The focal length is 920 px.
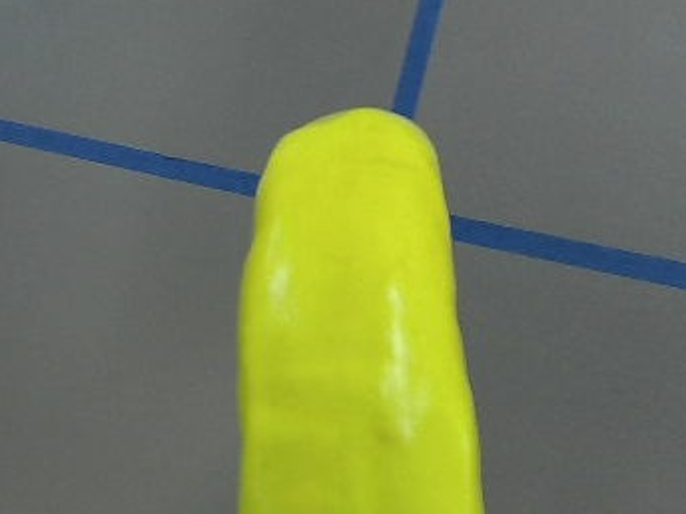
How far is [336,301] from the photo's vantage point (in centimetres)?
13.6

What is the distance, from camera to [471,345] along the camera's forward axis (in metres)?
0.355

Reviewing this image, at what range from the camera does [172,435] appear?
36.8cm

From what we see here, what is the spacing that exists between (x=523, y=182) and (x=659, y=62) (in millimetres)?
70

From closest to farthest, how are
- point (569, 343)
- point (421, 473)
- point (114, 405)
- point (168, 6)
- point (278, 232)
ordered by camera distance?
1. point (421, 473)
2. point (278, 232)
3. point (569, 343)
4. point (114, 405)
5. point (168, 6)

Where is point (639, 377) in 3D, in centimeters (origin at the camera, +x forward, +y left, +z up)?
(34.1, -10.8, -4.4)

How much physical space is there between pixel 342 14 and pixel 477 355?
159 mm

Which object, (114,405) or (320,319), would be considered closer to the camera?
(320,319)

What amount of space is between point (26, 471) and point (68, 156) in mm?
140

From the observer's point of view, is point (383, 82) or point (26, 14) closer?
point (383, 82)

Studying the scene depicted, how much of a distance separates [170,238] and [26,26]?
0.132 meters

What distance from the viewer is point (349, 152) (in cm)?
15.3

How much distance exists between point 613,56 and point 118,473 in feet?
0.852

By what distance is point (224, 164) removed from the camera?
1.297 ft

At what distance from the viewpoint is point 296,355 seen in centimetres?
13.4

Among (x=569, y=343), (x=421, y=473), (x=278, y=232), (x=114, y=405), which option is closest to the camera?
(x=421, y=473)

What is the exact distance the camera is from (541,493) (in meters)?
0.336

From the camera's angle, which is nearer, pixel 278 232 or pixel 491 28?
pixel 278 232

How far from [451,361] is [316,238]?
2.8 centimetres

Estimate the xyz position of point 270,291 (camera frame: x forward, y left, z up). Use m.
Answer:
(0.142, 0.011, -0.005)

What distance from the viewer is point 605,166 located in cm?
36.4

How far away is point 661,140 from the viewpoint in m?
0.363

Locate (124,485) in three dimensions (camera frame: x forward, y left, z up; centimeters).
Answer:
(36.6, 8.9, -9.3)
